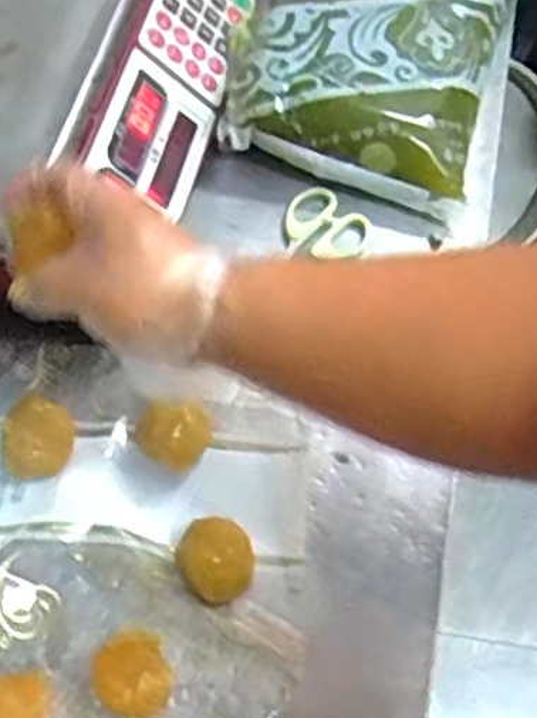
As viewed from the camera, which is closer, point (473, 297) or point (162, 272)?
point (473, 297)

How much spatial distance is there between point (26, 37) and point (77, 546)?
1.197ft

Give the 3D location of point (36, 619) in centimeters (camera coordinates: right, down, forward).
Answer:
(-15.2, 17.0, 54.5)

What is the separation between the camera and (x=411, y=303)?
0.40 meters

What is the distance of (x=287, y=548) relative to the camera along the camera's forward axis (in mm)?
573

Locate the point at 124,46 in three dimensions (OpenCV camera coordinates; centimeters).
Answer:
(-10.7, -22.8, 65.3)

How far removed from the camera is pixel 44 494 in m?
0.58

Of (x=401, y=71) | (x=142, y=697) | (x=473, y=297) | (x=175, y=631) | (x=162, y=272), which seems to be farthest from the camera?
(x=401, y=71)

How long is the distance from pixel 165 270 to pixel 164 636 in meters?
0.25

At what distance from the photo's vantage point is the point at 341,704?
0.53 meters

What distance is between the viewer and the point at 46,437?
0.58m

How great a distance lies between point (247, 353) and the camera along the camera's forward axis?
428 millimetres

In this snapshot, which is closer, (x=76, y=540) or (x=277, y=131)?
(x=76, y=540)

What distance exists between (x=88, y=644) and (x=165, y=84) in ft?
1.38

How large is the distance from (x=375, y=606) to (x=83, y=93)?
403 millimetres

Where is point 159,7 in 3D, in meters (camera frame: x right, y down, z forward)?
(-0.086, -0.271, 0.694)

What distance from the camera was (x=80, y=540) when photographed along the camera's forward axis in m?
0.57

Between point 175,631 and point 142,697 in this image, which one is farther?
point 175,631

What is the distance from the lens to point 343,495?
0.60 m

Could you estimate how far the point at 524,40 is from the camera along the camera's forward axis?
1.32 m

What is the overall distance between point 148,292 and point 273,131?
30.4cm

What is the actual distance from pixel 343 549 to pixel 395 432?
0.568ft

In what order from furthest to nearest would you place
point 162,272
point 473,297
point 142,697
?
point 142,697, point 162,272, point 473,297
